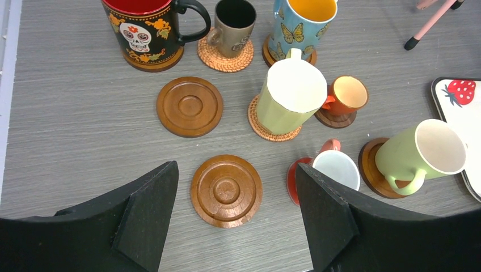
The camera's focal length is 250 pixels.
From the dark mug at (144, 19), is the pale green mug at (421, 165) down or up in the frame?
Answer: down
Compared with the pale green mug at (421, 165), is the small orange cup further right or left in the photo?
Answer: left
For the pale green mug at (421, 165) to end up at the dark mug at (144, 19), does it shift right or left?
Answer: left
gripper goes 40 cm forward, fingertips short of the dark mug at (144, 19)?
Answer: no
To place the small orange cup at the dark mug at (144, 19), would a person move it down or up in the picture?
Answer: up
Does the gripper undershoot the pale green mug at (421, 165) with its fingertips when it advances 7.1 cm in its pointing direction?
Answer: yes
